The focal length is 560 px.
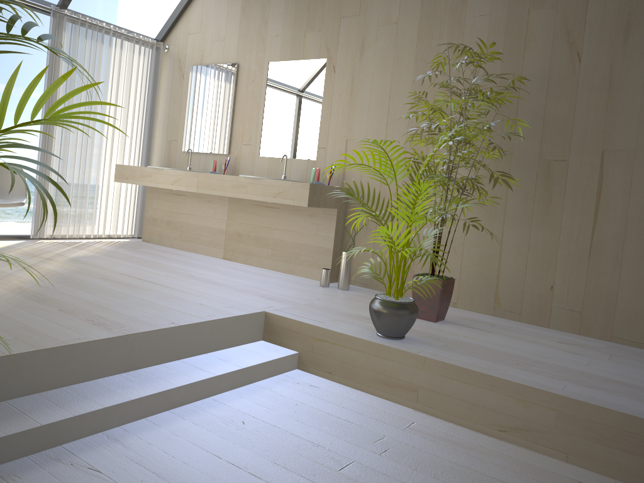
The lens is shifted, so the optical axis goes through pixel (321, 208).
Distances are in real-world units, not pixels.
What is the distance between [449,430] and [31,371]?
1748 mm

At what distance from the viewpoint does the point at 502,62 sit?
3.84 meters

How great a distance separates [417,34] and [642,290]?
2348 mm

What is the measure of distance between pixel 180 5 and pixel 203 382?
175 inches

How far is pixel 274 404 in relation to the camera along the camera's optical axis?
254 centimetres

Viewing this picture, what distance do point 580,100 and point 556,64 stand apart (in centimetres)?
30

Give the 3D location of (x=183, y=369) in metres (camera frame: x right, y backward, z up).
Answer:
(-0.65, -2.60, -0.75)

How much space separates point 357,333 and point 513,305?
1359 mm

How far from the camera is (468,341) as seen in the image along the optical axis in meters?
3.03

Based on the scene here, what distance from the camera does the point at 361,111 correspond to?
4487mm

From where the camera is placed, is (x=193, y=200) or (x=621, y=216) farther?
(x=193, y=200)

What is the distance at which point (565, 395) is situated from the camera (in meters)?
2.29

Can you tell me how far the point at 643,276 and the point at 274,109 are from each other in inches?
125

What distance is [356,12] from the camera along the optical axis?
4.55 meters

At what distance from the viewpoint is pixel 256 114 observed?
5.15 meters

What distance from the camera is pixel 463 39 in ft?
13.2

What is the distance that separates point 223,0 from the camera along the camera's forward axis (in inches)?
215

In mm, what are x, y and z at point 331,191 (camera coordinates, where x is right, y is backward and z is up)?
(71, -4329, 129)

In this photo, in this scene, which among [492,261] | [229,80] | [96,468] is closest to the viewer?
[96,468]

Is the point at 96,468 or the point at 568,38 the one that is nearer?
the point at 96,468

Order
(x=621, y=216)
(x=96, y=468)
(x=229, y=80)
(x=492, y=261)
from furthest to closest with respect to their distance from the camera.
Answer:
(x=229, y=80) > (x=492, y=261) > (x=621, y=216) > (x=96, y=468)

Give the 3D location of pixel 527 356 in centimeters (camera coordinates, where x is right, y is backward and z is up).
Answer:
(105, -283, -76)

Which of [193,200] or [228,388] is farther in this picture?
[193,200]
